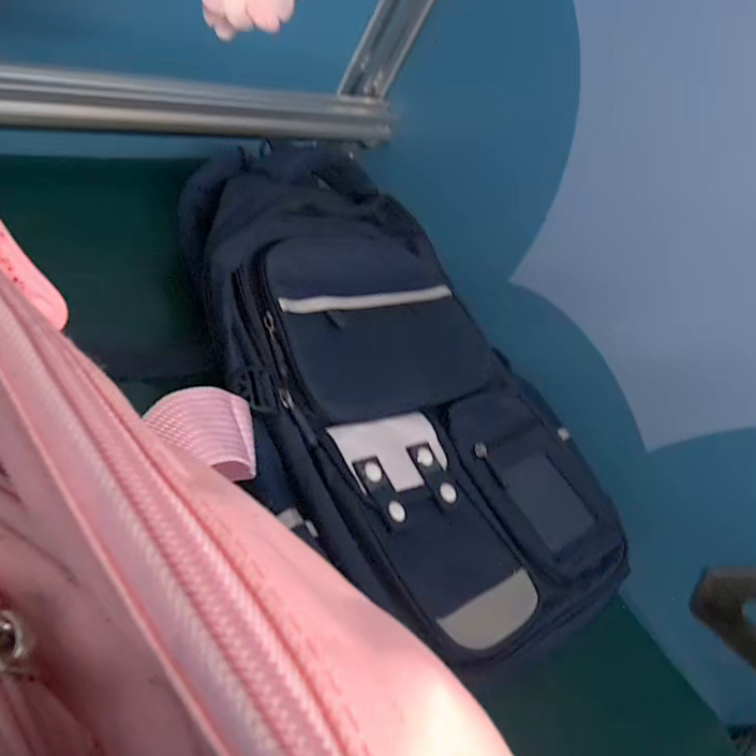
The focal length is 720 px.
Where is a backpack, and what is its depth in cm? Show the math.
Location: (419, 459)
Edges: (199, 169), (547, 650)
Span in the image = sqrt((547 - 199)**2 + (650 - 169)**2) = 594 px
True span ~ 42.4 cm
Depth = focal length * true span / span in the image = 720 * 42.4 / 594 = 51.4 cm
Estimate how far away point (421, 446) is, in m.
0.538
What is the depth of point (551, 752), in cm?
50.2
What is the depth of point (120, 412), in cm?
10.2
